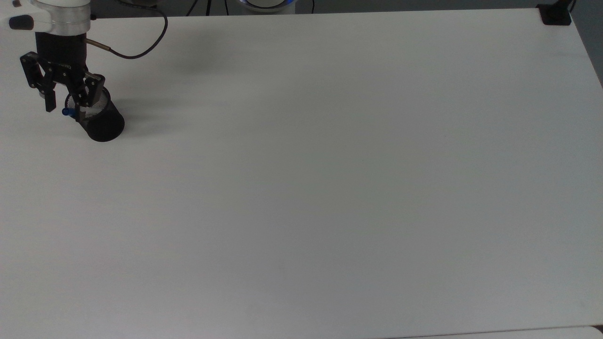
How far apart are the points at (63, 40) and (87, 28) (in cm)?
4.2
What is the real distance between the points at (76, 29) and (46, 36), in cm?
4.7
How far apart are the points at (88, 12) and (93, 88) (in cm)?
12.8
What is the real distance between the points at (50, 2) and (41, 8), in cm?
1.6
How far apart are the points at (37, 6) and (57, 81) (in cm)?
14.9
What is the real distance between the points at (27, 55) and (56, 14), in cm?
14.3
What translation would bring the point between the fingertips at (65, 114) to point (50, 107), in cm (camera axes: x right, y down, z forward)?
-2.3, -1.1, -1.1
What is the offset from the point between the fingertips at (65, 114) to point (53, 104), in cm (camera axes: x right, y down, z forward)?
-2.2, -1.8, -0.1
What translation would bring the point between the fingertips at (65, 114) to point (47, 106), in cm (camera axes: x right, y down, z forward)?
-2.4, -1.2, -1.7
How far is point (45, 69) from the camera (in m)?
0.716
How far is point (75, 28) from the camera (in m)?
0.658
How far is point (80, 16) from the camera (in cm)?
65.3
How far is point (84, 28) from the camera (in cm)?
67.2
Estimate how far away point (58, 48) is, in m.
0.671
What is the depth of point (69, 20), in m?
0.645
